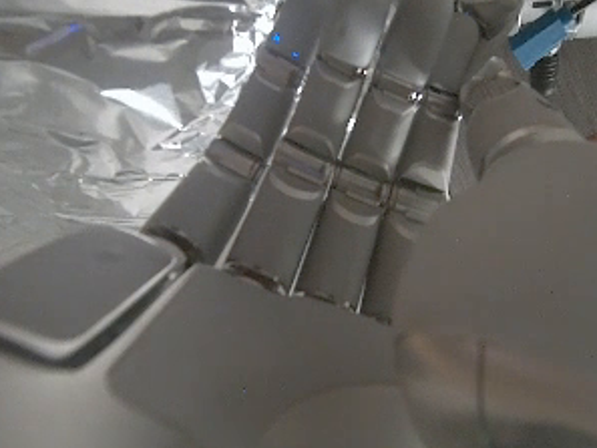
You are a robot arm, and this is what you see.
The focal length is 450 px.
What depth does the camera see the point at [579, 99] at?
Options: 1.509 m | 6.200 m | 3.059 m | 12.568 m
1.509 m

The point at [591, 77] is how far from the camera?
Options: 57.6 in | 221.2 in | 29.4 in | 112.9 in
57.6 in

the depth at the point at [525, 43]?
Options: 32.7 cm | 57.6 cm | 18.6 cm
18.6 cm

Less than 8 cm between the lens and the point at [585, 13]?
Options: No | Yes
No

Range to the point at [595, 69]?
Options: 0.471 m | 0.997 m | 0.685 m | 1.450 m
1.450 m

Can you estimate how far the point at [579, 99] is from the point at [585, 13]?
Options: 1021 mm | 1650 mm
1650 mm

